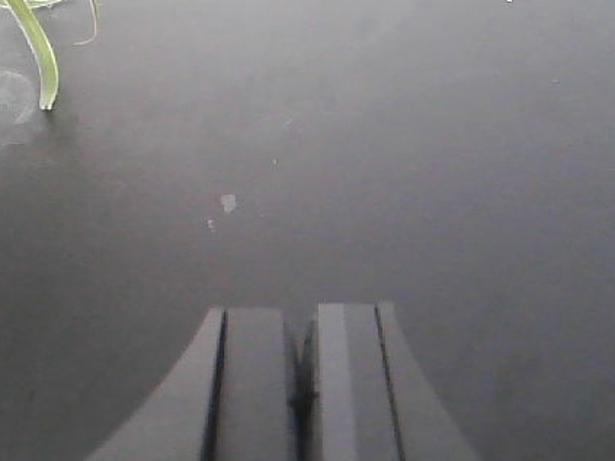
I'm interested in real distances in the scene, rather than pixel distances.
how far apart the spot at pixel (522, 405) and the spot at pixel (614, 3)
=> 0.332 metres.
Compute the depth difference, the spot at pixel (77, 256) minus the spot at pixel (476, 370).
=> 0.080 metres.
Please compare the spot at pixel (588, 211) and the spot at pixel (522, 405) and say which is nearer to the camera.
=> The spot at pixel (522, 405).
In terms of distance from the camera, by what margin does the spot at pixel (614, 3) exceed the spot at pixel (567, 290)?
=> 0.184 metres.
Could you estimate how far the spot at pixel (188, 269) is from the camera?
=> 0.329 metres.
